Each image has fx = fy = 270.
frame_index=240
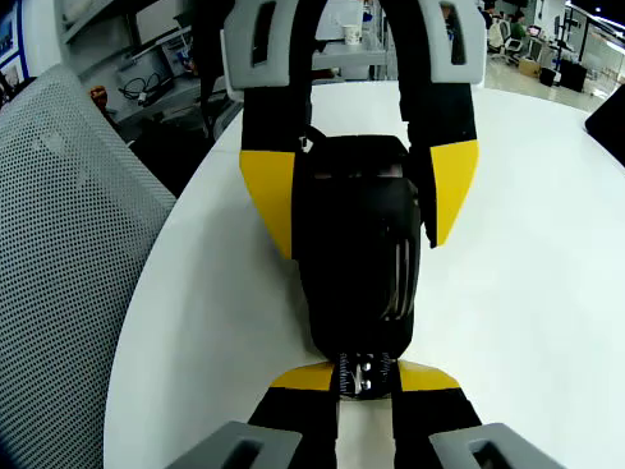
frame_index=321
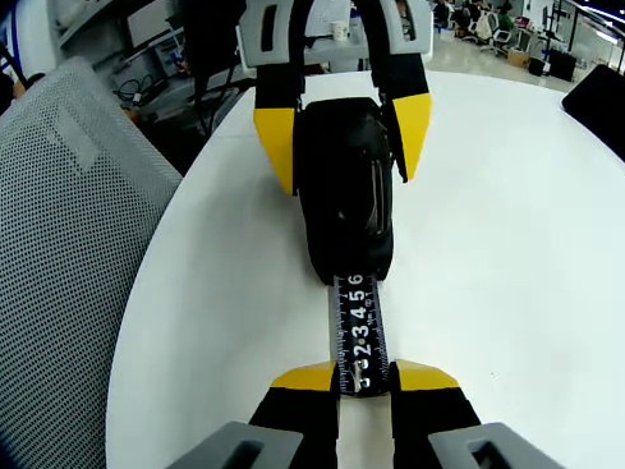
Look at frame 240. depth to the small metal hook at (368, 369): 10.5 cm
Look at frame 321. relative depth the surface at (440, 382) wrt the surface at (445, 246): -8.5 cm
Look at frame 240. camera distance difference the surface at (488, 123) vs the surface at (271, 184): 16.5 cm
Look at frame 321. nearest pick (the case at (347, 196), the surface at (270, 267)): the case at (347, 196)
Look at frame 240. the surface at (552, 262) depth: 13.1 cm
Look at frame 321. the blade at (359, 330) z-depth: 12.7 cm
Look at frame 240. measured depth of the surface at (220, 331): 14.7 cm
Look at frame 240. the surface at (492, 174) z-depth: 19.7 cm
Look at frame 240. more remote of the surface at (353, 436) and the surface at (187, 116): the surface at (187, 116)
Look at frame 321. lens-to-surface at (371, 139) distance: 10.7 cm
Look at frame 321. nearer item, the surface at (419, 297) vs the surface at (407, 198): the surface at (419, 297)
